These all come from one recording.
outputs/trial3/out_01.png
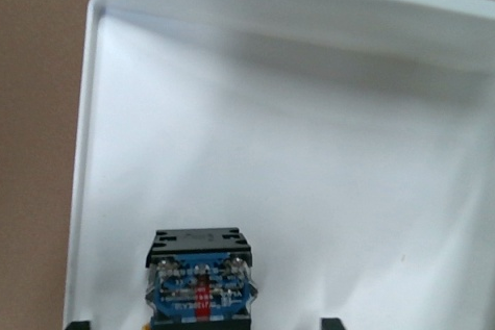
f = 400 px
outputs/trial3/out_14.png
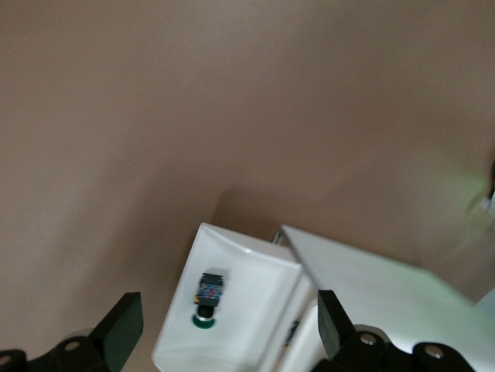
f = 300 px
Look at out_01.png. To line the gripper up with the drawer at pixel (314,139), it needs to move 4 cm right.
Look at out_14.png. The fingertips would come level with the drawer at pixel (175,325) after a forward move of 30 cm.
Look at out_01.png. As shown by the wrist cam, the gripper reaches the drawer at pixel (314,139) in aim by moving up.
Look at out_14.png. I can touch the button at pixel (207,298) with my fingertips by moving 5 cm left, 14 cm down and 28 cm forward.
